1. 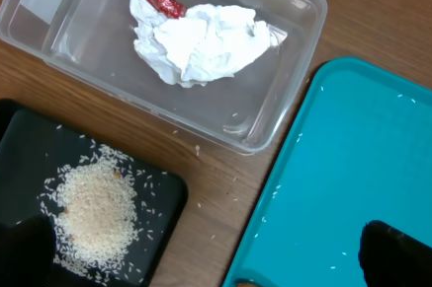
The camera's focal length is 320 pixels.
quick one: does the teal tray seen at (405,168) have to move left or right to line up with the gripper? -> left
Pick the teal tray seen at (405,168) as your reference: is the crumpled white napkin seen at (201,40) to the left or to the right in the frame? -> left
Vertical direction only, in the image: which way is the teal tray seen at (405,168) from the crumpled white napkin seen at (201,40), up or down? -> down
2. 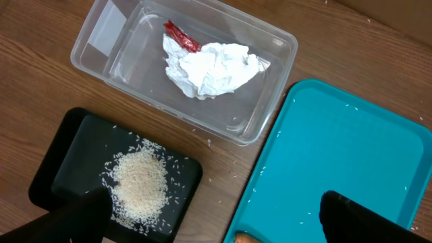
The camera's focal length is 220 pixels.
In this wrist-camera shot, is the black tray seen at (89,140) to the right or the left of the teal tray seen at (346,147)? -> left
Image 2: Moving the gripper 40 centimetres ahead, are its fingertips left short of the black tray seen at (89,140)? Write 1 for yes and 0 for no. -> 0
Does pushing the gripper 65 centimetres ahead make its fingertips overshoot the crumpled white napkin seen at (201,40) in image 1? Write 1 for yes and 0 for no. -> 1
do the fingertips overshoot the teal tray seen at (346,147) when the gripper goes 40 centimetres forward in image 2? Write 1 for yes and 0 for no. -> 1
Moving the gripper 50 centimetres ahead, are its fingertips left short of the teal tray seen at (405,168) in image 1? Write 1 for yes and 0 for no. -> 0
